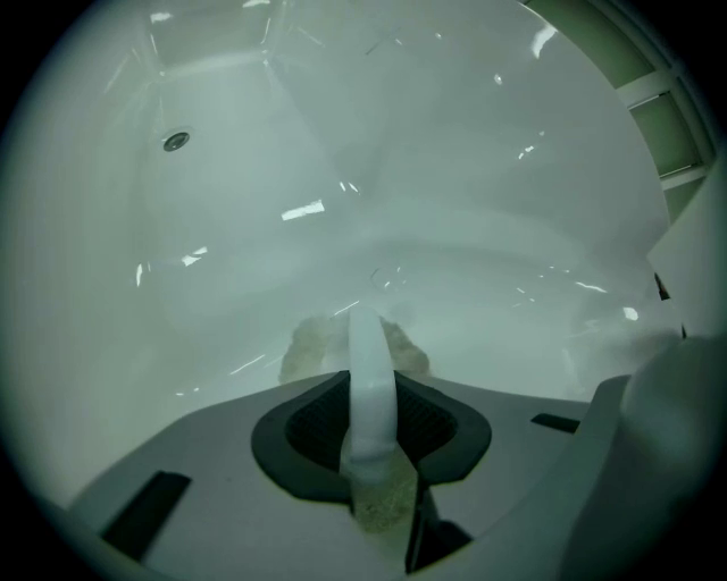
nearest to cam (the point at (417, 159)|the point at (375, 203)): point at (417, 159)
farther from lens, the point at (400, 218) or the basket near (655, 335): not in this picture
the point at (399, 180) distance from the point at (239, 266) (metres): 0.302
